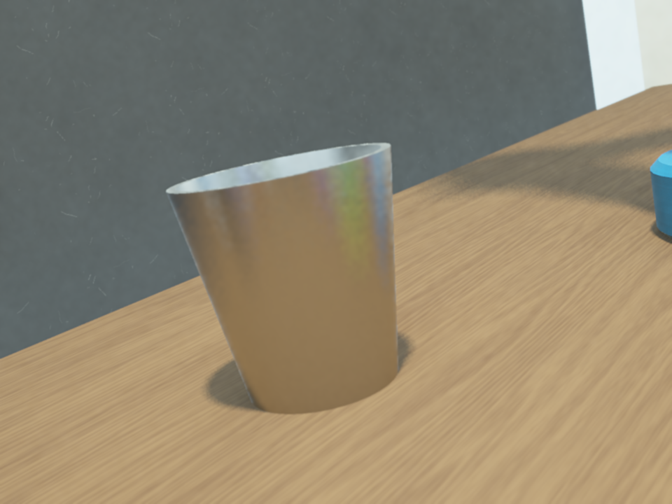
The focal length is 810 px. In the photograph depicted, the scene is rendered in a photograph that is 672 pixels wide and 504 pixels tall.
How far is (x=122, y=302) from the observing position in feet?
1.870

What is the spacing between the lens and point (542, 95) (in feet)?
3.696

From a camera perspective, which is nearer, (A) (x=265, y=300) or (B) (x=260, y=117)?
(A) (x=265, y=300)

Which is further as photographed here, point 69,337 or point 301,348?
point 69,337

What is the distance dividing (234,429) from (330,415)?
31mm

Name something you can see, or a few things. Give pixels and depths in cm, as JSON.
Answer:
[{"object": "cup", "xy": [300, 272], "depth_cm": 24.0}]

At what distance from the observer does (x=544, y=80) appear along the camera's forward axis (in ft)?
3.724

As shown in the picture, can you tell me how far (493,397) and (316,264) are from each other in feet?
0.216

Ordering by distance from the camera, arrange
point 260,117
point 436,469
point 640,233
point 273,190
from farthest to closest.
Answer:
point 260,117
point 640,233
point 273,190
point 436,469

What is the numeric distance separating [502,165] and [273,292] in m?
0.502

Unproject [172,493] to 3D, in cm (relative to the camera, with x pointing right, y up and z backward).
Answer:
(-4.4, -6.6, -22.1)

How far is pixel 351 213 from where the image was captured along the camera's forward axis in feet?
0.791

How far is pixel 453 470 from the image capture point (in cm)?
20.3

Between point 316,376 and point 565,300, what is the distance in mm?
116

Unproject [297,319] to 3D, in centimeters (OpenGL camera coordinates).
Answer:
(-1.2, -2.0, -24.5)

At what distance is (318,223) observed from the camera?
9.32 inches

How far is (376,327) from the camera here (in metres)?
0.257

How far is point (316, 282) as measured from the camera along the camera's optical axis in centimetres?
24.2
